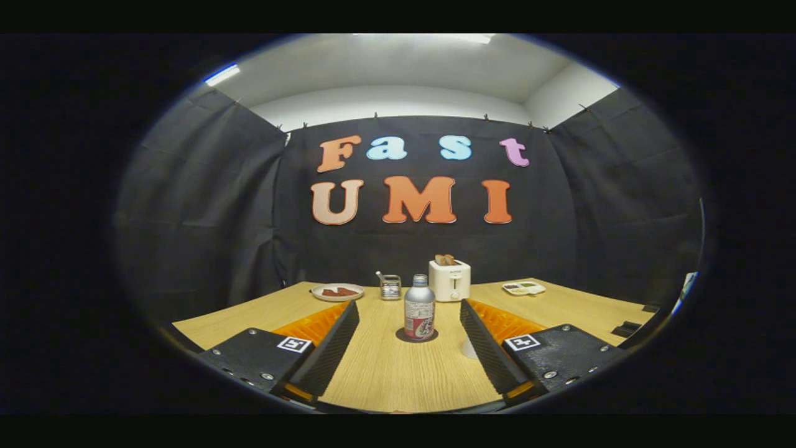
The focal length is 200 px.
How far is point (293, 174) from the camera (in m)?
1.043
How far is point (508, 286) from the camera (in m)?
0.740
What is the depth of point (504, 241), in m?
0.938
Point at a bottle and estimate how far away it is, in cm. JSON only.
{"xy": [419, 310], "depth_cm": 38.1}
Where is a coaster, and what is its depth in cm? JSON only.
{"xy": [402, 336], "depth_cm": 41.1}
